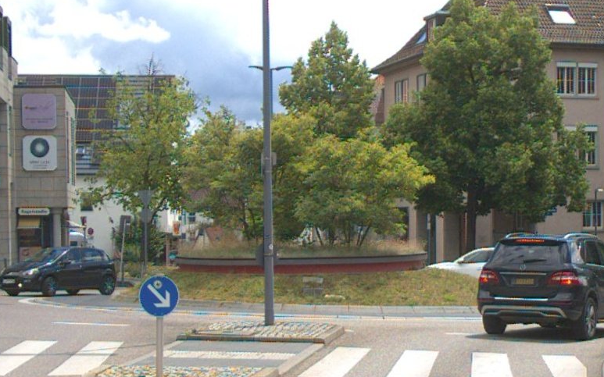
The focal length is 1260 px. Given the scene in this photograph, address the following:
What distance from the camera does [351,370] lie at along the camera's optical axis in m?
15.3

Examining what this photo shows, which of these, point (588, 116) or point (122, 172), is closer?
point (122, 172)

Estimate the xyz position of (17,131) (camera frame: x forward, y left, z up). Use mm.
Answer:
(60287, 13367, 2534)

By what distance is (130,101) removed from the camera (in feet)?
199

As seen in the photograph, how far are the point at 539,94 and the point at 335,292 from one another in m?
28.7

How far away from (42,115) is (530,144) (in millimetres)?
22892

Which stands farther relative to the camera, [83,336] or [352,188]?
[352,188]

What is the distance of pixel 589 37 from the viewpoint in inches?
2661

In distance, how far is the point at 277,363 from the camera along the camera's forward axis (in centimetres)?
1576

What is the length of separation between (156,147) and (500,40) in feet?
53.4

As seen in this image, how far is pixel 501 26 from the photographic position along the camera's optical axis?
5752cm

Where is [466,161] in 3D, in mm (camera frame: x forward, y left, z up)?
(55706, -7312, 1145)

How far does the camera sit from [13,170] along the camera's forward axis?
5856 cm

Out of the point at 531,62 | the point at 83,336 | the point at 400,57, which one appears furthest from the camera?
the point at 400,57

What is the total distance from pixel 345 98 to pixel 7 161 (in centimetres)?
2769

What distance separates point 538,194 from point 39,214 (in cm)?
2342

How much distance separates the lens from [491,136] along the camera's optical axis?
55347mm

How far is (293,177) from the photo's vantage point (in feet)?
115

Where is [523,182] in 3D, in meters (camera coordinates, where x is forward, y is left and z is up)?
(53.71, -9.49, 0.27)

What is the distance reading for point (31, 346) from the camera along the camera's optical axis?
60.7ft

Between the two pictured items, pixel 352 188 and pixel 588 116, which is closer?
pixel 352 188

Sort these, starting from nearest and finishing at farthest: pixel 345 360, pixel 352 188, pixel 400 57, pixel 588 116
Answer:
1. pixel 345 360
2. pixel 352 188
3. pixel 588 116
4. pixel 400 57

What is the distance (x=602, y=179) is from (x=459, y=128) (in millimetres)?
14229
